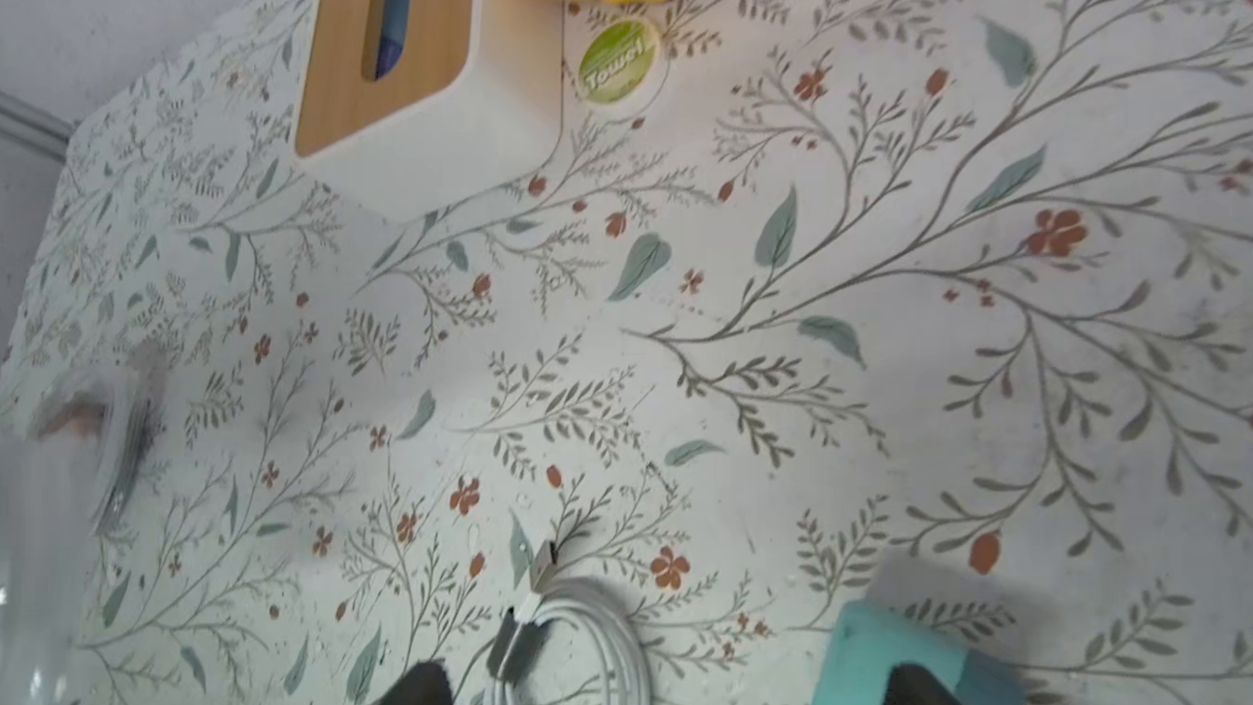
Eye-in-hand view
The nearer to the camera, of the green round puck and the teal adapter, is the teal adapter.
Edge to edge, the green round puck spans 4.2 centimeters.
